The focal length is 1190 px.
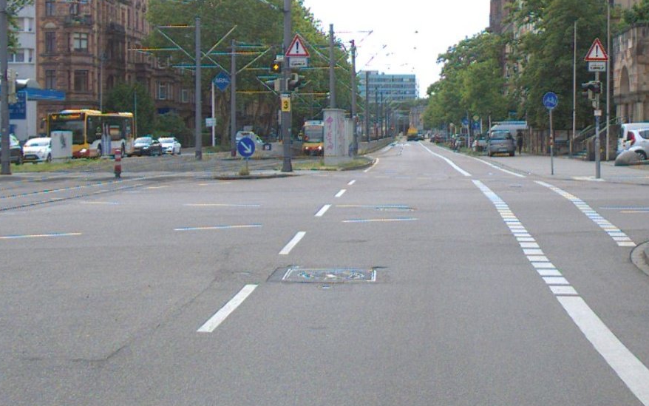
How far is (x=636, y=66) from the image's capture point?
61.2 m

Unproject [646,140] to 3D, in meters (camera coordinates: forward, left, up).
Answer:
(53.62, -14.72, 2.68)

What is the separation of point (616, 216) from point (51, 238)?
994 centimetres

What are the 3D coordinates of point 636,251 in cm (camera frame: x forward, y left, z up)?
(1567, -415, -62)

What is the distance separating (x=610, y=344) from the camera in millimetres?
9267

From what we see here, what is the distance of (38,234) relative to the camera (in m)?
18.1

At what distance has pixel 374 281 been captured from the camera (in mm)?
12989

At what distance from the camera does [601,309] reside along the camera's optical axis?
36.3 ft

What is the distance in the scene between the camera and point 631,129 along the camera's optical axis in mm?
53904

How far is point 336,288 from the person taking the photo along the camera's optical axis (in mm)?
12366

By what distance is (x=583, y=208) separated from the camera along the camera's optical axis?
2332cm

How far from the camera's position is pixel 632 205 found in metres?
23.9

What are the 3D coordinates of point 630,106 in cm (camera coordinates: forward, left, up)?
(6656, -1736, 523)
